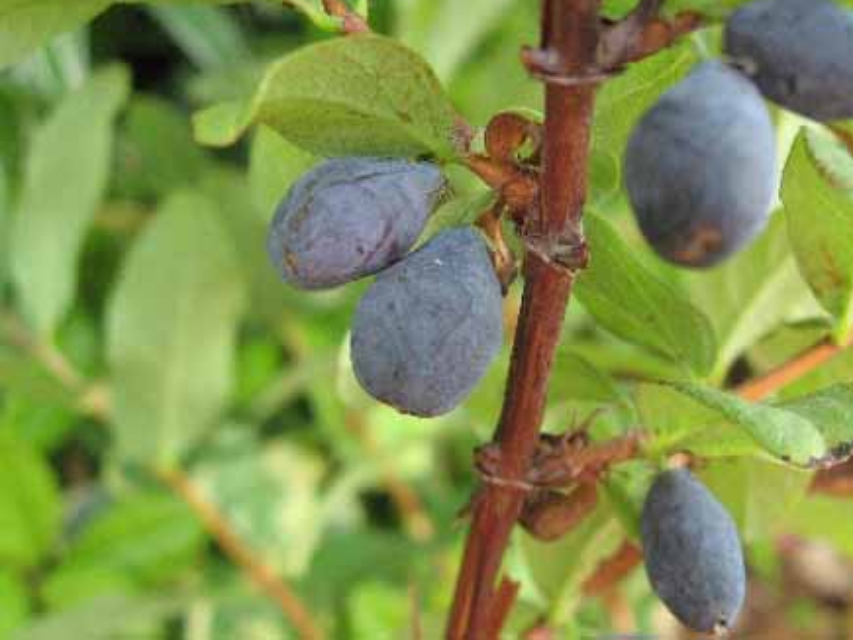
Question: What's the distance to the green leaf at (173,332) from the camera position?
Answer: 29.6 cm, roughly.

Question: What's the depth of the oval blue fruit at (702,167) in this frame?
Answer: Around 13.6 cm.

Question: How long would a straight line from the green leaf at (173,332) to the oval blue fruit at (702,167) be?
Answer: Just about 17.1 cm.

